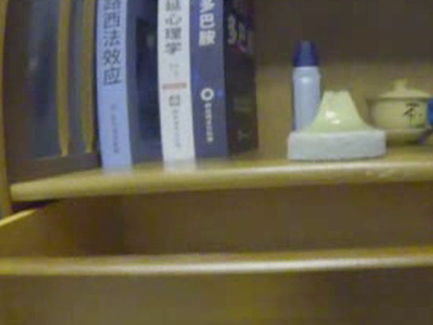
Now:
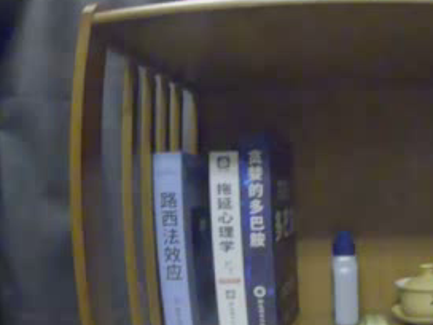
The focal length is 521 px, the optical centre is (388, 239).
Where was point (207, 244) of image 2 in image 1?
[153, 53]
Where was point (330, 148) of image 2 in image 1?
out of view
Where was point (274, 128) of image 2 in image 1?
out of view
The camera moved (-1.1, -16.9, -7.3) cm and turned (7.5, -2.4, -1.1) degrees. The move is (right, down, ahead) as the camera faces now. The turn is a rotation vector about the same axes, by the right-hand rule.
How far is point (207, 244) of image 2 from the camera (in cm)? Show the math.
Match in image 1: (153, 53)
Lens distortion: too large to triangulate
Depth ≈ 59.9 cm
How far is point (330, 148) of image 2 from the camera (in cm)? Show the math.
Match in image 1: out of view, so can't triangulate
Depth ≈ 73.7 cm
